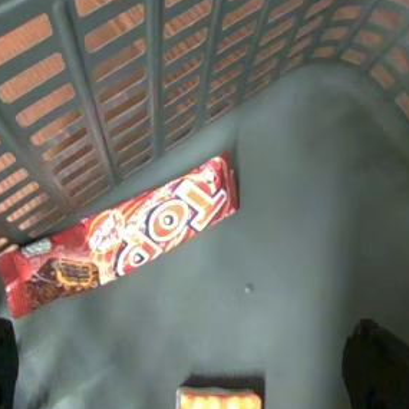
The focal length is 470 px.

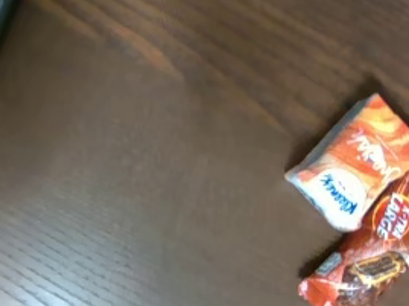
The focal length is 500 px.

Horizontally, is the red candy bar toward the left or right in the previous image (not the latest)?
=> left
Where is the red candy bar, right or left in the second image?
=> right
